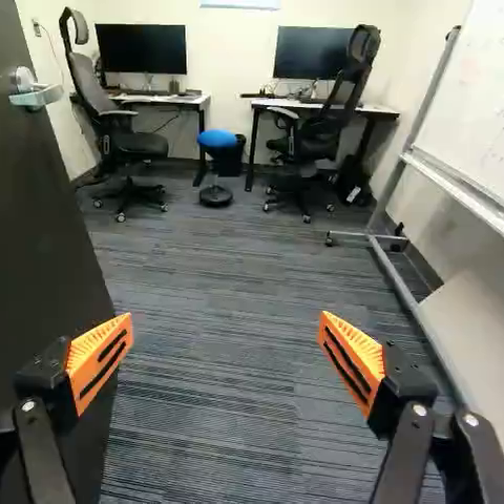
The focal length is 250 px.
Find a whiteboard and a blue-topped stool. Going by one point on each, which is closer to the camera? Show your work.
Whiteboard: at (484, 126), depth: about 94.4 cm
Blue-topped stool: at (225, 146), depth: about 192.8 cm
Comparison: 94.4 < 192.8
Closer to the camera: whiteboard
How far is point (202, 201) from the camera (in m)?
2.345
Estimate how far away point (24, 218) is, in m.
0.559
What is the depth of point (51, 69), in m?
1.931
